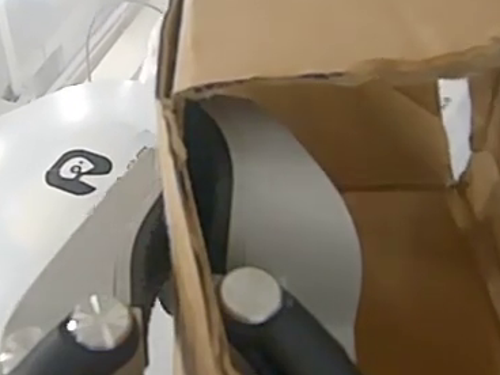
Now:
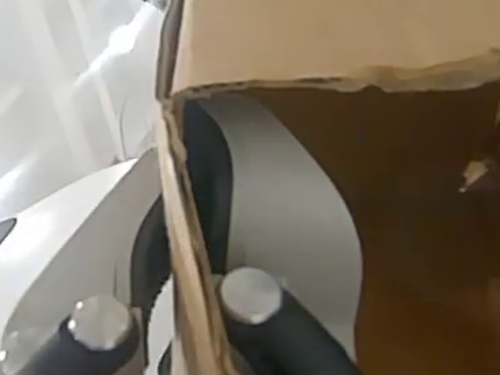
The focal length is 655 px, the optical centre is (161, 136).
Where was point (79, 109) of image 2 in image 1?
out of view
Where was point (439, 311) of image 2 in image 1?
moved
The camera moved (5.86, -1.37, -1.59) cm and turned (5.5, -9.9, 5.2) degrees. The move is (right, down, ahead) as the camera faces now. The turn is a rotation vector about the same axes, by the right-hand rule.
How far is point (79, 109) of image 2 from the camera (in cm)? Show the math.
In image 1: out of view, so can't triangulate
Depth by eye ≈ 481.1 cm
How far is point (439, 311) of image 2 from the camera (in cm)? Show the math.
In image 1: it moved, so can't triangulate
Depth by eye ≈ 16.2 cm
